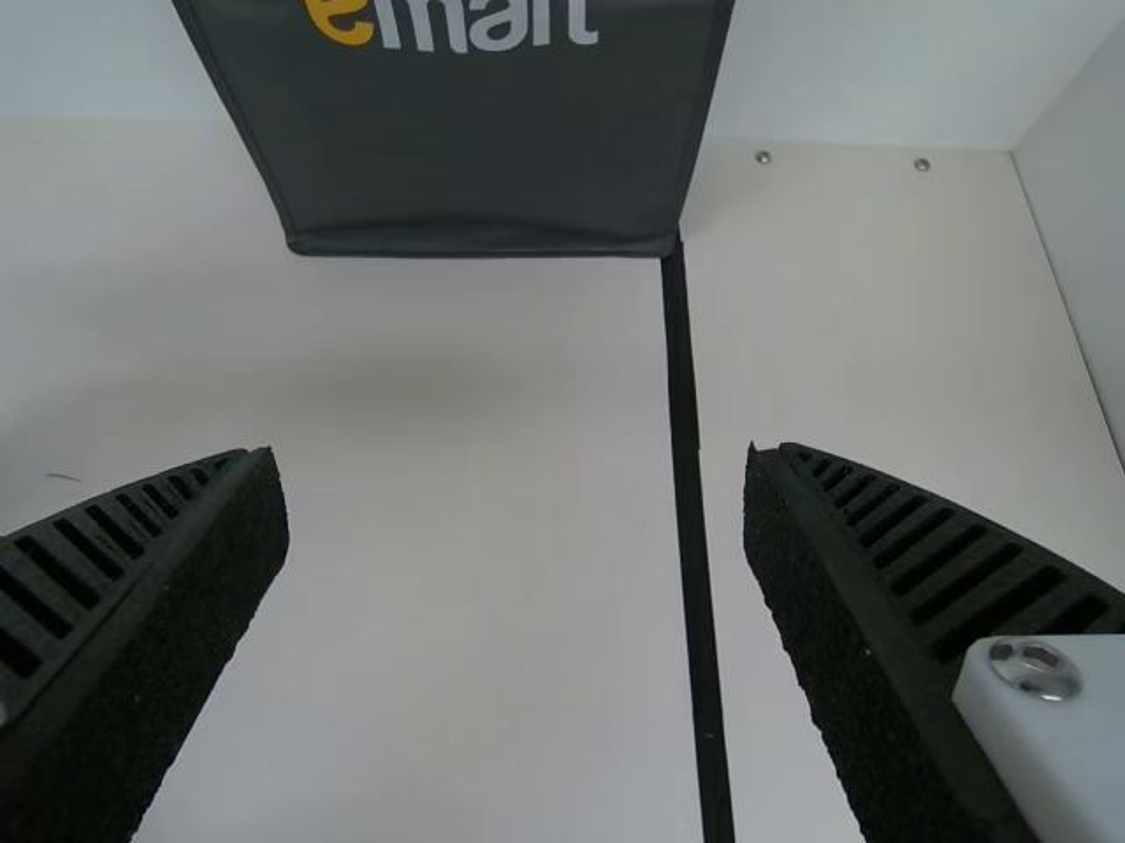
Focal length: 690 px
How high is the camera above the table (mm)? 432mm.
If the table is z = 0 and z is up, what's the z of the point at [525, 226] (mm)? 34mm.
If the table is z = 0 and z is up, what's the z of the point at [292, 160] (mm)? 91mm.
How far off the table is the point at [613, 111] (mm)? 139mm.
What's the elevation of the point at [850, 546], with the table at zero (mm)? 348mm.
